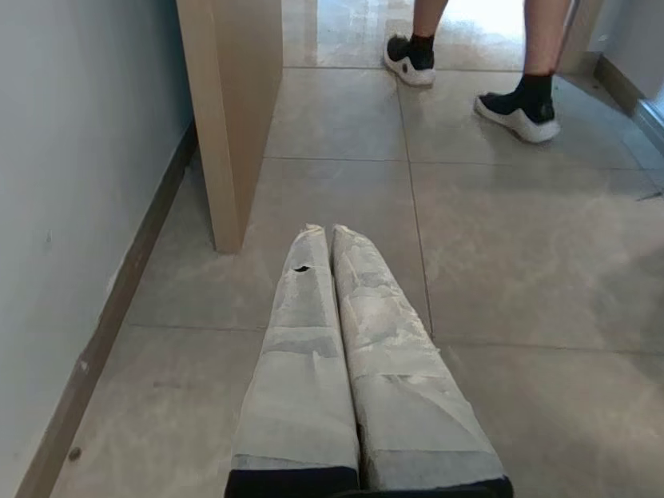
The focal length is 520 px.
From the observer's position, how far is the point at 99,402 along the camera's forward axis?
0.841m

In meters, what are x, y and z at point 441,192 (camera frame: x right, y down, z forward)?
(0.268, -0.140, 1.344)

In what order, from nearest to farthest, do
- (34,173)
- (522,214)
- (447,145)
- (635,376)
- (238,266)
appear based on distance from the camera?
(34,173) → (635,376) → (238,266) → (522,214) → (447,145)

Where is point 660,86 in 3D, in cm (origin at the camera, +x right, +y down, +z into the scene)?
(90.2, -44.7, 155.0)

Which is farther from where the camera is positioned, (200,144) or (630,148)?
(630,148)

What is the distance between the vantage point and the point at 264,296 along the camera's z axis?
104.4 centimetres

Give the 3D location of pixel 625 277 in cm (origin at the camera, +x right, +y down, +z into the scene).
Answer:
(60.0, 6.1, 113.3)

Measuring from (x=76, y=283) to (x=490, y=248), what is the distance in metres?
0.851

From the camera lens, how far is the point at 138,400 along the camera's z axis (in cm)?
85.1

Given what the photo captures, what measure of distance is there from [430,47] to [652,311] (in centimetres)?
109.7

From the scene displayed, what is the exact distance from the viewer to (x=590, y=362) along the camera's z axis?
96.2 cm

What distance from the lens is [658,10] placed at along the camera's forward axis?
1.580m

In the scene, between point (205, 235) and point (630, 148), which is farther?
point (630, 148)

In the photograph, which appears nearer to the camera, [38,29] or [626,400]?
[38,29]

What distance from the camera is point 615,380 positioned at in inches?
36.79

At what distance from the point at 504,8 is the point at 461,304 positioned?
1885mm

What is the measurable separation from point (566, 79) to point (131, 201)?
1.529 meters

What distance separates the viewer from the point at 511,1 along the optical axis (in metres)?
2.502

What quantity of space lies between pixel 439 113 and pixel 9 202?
1323 mm

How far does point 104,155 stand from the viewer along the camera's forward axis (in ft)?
2.963

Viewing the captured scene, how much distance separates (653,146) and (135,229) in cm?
139.9

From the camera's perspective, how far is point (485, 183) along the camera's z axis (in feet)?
4.532

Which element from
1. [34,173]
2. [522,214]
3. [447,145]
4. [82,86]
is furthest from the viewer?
[447,145]
